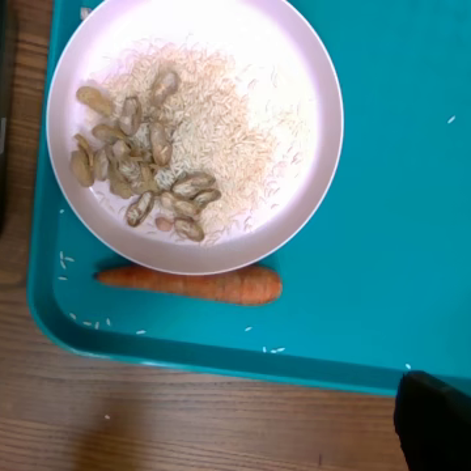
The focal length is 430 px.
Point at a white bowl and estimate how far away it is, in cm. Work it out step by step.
Pixel: (276, 38)
Edges: (47, 137), (342, 137)
Apparent span = 342 - 47 = 295 px
True span ≈ 18.8 cm
Distance from the camera = focal length · true span / apparent span = 430 · 18.8 / 295 = 27.4 cm
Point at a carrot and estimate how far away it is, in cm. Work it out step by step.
Pixel: (247, 287)
Edges: (110, 285), (281, 285)
Apparent span = 281 - 110 = 171 px
True span ≈ 12.1 cm
Distance from the camera = focal length · true span / apparent span = 430 · 12.1 / 171 = 30.4 cm
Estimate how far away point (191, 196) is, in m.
0.280
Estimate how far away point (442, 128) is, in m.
0.294
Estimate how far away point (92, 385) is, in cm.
32.9
